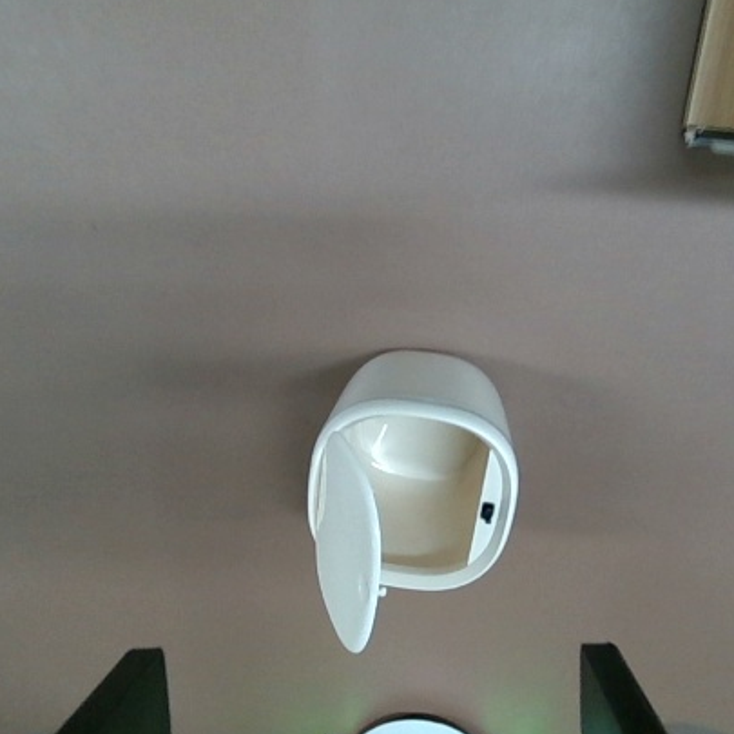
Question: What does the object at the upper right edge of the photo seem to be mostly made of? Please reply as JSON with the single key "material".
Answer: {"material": "wood or a wood-look material"}

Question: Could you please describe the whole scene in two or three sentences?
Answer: A rounded, off-white container with its lid hanging open sits on a plain, brownish-grey surface. Two dark gripper fingers show at the bottom corners, with part of a white, dark-rimmed round shape between them. Part of a light wood-coloured object is visible at the upper right.

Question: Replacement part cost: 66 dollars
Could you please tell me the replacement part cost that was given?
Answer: 66 dollars

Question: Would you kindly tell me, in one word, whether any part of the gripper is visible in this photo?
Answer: Yes

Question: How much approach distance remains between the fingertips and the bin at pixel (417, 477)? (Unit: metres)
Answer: Approximately 0.368 metres.

